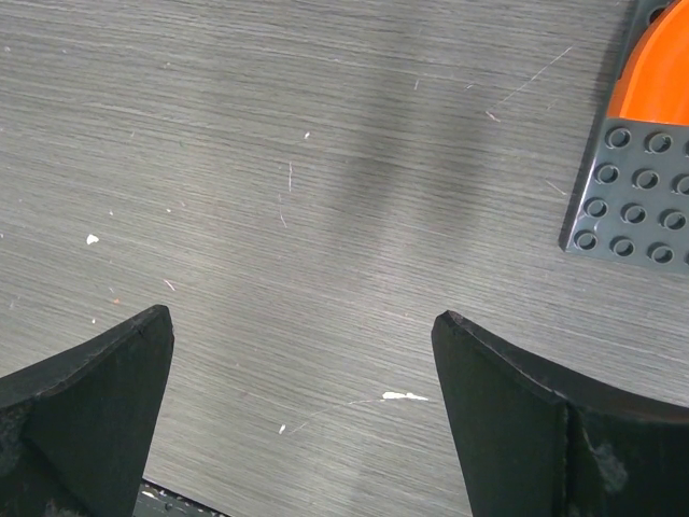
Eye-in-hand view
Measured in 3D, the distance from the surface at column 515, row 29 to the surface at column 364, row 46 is 71 mm.
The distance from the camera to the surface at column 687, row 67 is 192 mm.
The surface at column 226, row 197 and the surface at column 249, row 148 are 34 mm apart.
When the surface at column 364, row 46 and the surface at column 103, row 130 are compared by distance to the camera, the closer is the surface at column 364, row 46.
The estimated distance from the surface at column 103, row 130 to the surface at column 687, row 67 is 301 mm.
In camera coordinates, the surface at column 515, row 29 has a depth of 222 mm.
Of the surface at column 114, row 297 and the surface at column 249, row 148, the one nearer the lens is the surface at column 249, row 148.
